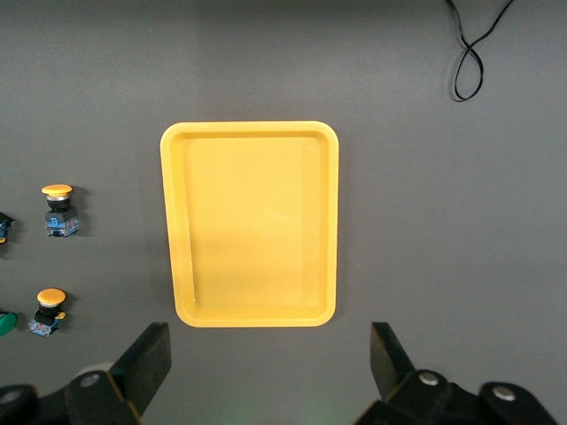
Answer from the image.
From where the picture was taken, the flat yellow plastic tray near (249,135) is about 525 mm away.
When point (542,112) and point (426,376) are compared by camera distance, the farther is point (542,112).
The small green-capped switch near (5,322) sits 584 mm from the camera.
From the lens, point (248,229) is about 564 mm away.
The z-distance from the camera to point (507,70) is 507 mm.
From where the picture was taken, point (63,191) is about 526 mm away.
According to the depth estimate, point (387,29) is 496 mm from the camera.
